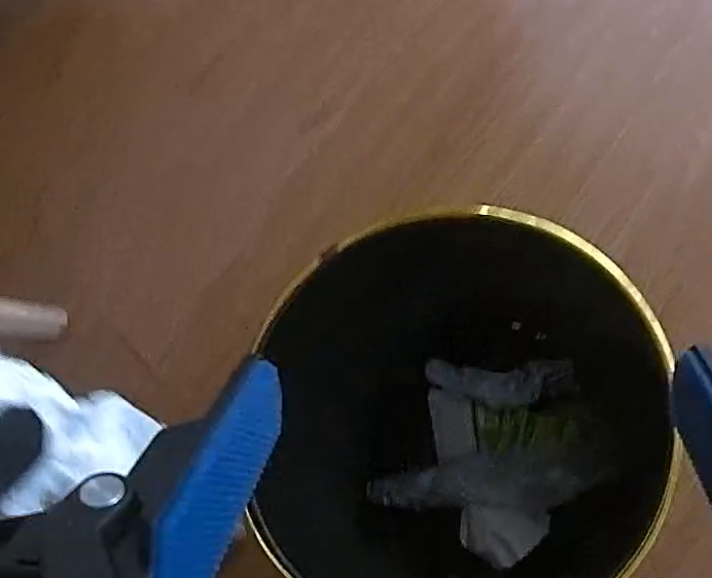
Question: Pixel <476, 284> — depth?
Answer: Looks like 0.427 m.

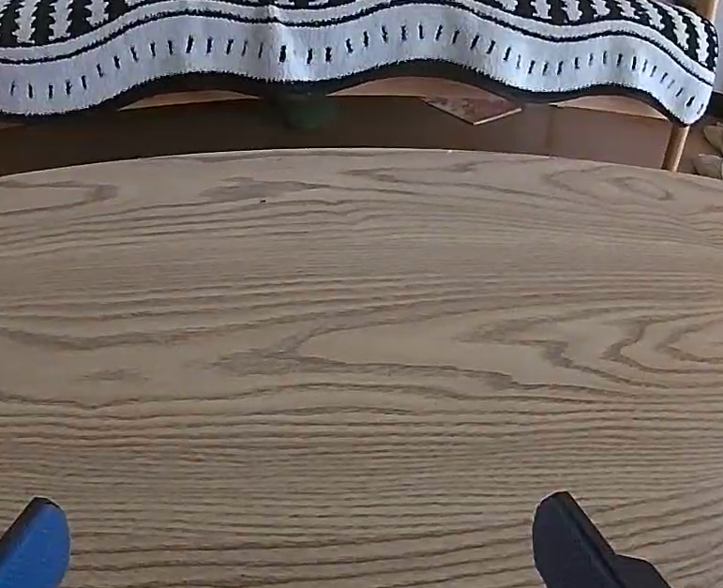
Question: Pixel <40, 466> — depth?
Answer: Looks like 0.202 m.

